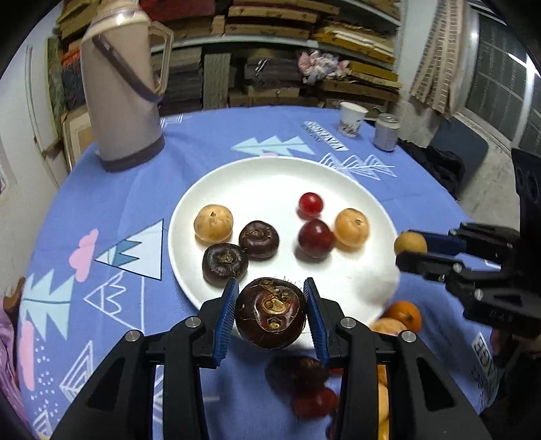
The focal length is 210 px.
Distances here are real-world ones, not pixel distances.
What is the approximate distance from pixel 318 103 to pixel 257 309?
154.5cm

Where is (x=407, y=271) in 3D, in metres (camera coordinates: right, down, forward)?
(0.100, 0.030, 0.127)

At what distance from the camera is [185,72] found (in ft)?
2.986

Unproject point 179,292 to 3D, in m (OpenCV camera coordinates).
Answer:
(-0.092, 0.063, 0.189)

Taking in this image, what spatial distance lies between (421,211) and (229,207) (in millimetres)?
332

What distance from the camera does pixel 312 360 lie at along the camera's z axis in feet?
0.450

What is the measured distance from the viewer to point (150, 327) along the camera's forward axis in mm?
160

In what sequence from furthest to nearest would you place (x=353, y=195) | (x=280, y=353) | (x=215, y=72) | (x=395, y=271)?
(x=215, y=72)
(x=353, y=195)
(x=395, y=271)
(x=280, y=353)

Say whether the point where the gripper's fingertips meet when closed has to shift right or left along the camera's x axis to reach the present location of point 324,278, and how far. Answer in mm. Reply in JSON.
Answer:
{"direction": "right", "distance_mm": 55}

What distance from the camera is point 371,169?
1.248 feet

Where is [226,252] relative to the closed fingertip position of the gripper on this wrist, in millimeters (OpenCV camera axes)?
(-42, -15, 59)

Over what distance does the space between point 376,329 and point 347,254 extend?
0.107 m

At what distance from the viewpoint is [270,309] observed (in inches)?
3.82

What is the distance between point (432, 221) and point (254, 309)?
0.364 m

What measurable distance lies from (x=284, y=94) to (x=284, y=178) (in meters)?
1.220

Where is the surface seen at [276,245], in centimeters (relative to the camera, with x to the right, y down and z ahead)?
(0.6, 1.5, 21.3)

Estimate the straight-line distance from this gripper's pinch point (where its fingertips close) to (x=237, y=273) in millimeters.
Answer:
60

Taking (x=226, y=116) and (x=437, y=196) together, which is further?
(x=226, y=116)

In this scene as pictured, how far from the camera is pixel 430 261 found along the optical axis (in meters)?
0.112

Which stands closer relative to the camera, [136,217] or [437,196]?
[136,217]

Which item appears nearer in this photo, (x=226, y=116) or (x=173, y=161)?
(x=173, y=161)

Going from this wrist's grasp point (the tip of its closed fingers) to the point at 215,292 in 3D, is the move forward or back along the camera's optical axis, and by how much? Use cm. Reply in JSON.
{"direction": "forward", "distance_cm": 5.0}

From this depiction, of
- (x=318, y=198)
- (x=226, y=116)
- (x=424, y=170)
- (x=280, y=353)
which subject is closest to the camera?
(x=280, y=353)

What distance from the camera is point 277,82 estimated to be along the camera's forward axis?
1111mm

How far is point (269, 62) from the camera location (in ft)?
3.295

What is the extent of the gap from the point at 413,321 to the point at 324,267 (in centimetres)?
11.0

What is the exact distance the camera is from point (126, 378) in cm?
4.1
